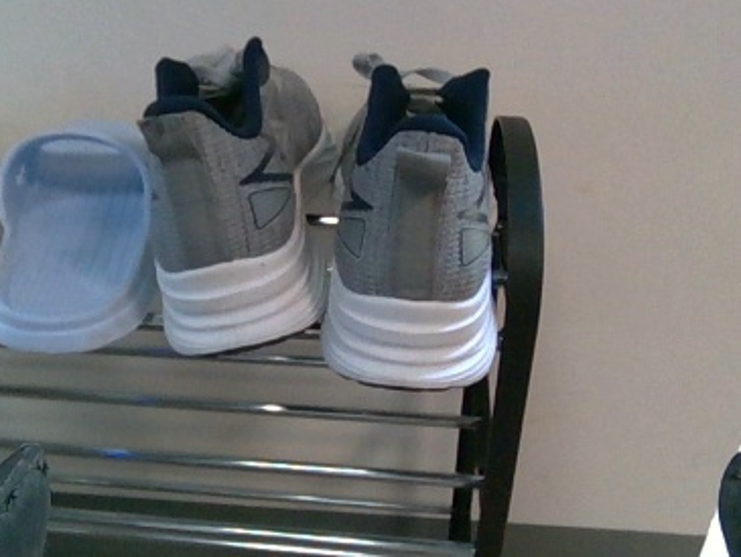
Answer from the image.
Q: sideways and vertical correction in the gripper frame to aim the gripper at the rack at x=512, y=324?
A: The alignment correction needed for the rack at x=512, y=324 in the gripper frame is 3.2 inches right and 5.2 inches down.
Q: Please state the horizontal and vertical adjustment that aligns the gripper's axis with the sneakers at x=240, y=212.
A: Move the gripper 1.8 inches left and 3.6 inches down.
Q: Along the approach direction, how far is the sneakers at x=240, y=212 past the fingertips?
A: 10.9 inches or so.
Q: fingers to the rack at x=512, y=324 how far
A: 11.3 inches.
